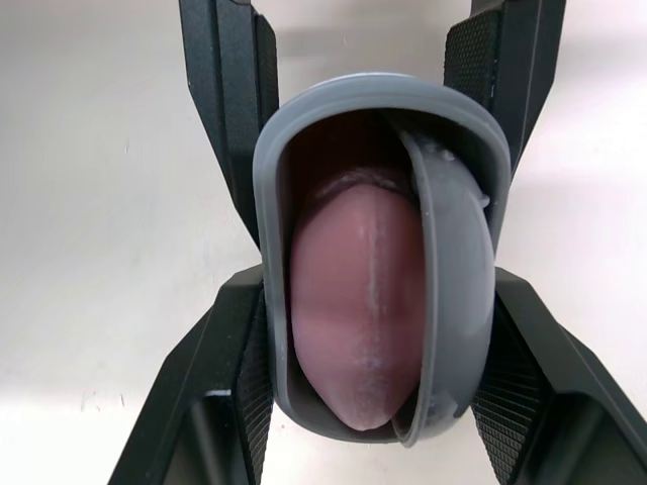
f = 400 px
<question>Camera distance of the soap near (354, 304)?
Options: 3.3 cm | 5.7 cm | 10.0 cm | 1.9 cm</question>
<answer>5.7 cm</answer>
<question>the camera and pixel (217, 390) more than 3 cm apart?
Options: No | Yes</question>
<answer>Yes</answer>
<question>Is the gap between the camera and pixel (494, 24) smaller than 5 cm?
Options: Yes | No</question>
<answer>No</answer>
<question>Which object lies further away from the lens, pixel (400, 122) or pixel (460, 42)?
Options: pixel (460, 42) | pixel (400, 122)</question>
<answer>pixel (460, 42)</answer>
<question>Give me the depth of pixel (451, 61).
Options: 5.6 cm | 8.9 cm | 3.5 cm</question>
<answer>8.9 cm</answer>
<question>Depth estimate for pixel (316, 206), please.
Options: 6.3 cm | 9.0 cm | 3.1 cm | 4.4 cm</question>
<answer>6.3 cm</answer>
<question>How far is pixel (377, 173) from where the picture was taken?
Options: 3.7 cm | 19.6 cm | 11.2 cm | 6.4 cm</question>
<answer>6.4 cm</answer>
